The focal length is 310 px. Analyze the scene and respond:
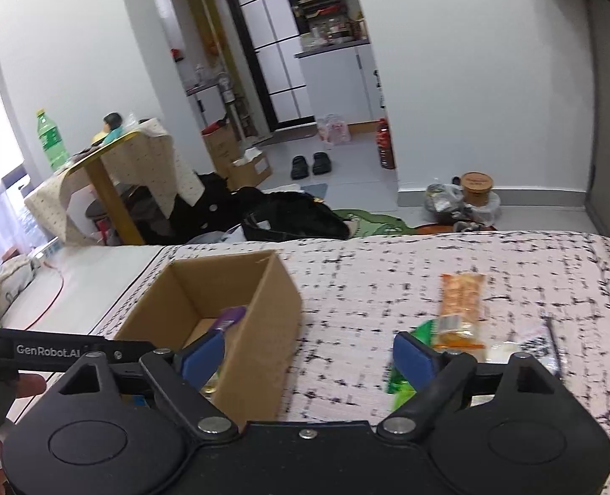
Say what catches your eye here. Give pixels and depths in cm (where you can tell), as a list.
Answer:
- green packet (403, 382)
- small clear wrapper (535, 346)
- orange packet (459, 306): 26.3 cm
- box (257, 331): 25.0 cm

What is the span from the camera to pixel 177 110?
61.44 inches

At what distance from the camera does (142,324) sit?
1.006 ft

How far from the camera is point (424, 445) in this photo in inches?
1.92

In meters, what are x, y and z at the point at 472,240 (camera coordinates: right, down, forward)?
(0.216, -0.011, 0.365)

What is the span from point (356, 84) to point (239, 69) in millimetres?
1362

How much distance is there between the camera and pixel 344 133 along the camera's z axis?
2259mm

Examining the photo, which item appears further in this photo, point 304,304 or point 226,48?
point 226,48

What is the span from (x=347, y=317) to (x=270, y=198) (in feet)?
3.05

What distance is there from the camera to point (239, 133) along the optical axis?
2989 mm

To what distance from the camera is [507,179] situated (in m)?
1.10

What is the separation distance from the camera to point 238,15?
8.037 ft

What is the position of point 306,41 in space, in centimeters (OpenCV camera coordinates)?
(0.5, -173.4, 223.3)

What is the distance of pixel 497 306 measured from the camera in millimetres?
266

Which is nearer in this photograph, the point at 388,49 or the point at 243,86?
the point at 388,49

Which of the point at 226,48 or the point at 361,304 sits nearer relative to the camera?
the point at 361,304

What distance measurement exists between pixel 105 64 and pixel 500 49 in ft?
6.29

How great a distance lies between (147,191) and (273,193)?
73.4 cm
